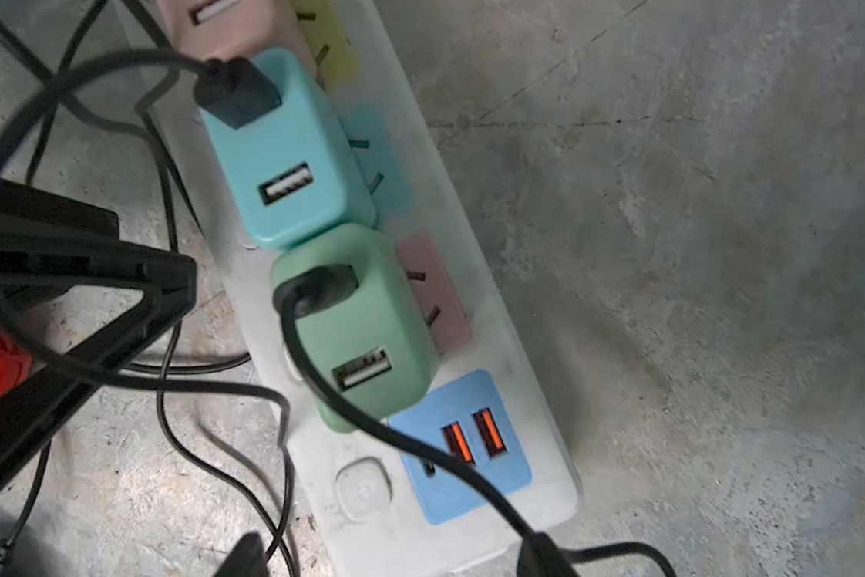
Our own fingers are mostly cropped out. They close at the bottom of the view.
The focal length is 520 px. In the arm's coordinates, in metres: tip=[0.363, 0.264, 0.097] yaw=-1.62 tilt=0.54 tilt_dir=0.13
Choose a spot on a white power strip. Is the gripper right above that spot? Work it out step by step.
White power strip: pixel (387, 549)
Going straight down, the gripper lands at: (405, 465)
Offset right in the picture ≈ -0.006 m
Offset up in the picture ≈ -0.023 m
Picture right, in the arm's axes = (cos(yaw), sin(yaw)) = (cos(-1.62), sin(-1.62)) = (-0.049, -0.999)
Picture up, in the arm's axes = (-sin(yaw), cos(yaw)) = (0.999, -0.049)
Move = offset right × picture right + offset up × picture up = -0.006 × (-0.049, -0.999) + (-0.023) × (0.999, -0.049) = (-0.023, 0.007) m
Target = tip + move = (0.363, 0.264) + (-0.023, 0.007) = (0.340, 0.271) m
Length of the move = √((-0.023)² + 0.007²) = 0.024 m
Lined up (within 0.02 m)? 0.024 ≥ 0.02, so no
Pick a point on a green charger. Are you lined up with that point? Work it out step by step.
Green charger: pixel (366, 340)
Going straight down, the gripper lands at: (405, 465)
Offset right in the picture ≈ -0.006 m
Offset up in the picture ≈ 0.037 m
Picture right, in the arm's axes = (cos(yaw), sin(yaw)) = (cos(-1.62), sin(-1.62)) = (-0.049, -0.999)
Picture up, in the arm's axes = (-sin(yaw), cos(yaw)) = (0.999, -0.049)
Move = offset right × picture right + offset up × picture up = -0.006 × (-0.049, -0.999) + 0.037 × (0.999, -0.049) = (0.037, 0.004) m
Target = tip + move = (0.363, 0.264) + (0.037, 0.004) = (0.400, 0.268) m
Length of the move = √(0.037² + 0.004²) = 0.037 m
Lined up (within 0.02 m)? 0.037 ≥ 0.02, so no
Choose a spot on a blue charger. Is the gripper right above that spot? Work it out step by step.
Blue charger: pixel (289, 167)
Going straight down, the gripper lands at: (405, 465)
Offset right in the picture ≈ -0.025 m
Offset up in the picture ≈ 0.073 m
Picture right, in the arm's axes = (cos(yaw), sin(yaw)) = (cos(-1.62), sin(-1.62)) = (-0.049, -0.999)
Picture up, in the arm's axes = (-sin(yaw), cos(yaw)) = (0.999, -0.049)
Move = offset right × picture right + offset up × picture up = -0.025 × (-0.049, -0.999) + 0.073 × (0.999, -0.049) = (0.074, 0.021) m
Target = tip + move = (0.363, 0.264) + (0.074, 0.021) = (0.437, 0.285) m
Length of the move = √(0.074² + 0.021²) = 0.077 m
Lined up (within 0.02 m)? 0.077 ≥ 0.02, so no
